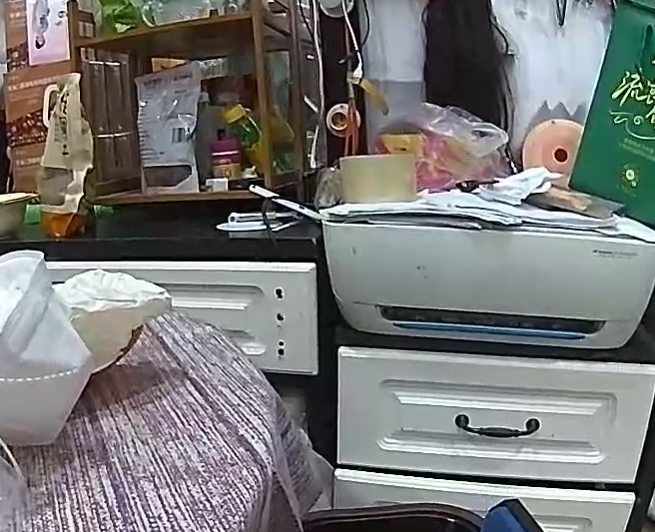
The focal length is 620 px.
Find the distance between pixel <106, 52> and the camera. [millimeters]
1018 mm

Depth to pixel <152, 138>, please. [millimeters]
1032 mm

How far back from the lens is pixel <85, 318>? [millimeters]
348 mm

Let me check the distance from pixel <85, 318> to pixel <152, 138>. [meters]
0.747 m

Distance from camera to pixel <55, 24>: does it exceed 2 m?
No

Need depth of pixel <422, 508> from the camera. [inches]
21.1 in

